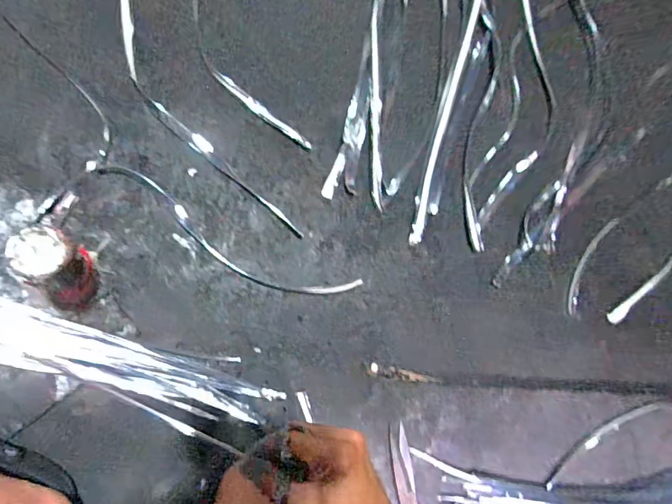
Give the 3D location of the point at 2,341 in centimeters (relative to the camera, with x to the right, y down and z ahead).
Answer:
(-38.7, 10.4, 45.6)

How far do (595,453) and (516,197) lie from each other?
1.270ft

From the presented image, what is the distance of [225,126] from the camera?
606 millimetres

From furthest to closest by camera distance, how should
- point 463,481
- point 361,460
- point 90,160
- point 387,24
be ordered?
point 387,24, point 463,481, point 90,160, point 361,460

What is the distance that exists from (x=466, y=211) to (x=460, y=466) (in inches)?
14.35

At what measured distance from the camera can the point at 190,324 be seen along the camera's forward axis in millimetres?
551

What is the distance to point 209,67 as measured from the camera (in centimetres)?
61.2

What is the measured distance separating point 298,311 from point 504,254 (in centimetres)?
31.1

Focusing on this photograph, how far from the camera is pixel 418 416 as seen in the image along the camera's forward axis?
612 mm

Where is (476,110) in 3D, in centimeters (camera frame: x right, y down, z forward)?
(20.3, -20.7, 70.9)

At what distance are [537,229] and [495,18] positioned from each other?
34.2cm

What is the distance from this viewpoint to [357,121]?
65.6 cm

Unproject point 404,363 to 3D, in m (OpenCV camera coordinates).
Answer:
(0.093, 0.160, 0.625)

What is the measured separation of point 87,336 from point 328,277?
0.32m

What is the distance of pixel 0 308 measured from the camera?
45.8 centimetres

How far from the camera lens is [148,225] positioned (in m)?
0.55

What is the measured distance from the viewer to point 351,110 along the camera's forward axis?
659 millimetres

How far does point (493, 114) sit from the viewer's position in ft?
2.35

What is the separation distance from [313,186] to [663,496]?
26.69 inches

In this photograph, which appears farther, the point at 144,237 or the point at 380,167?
the point at 380,167

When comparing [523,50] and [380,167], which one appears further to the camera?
[523,50]

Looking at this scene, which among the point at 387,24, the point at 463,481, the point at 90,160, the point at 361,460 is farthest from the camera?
the point at 387,24

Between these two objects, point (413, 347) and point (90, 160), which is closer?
point (90, 160)
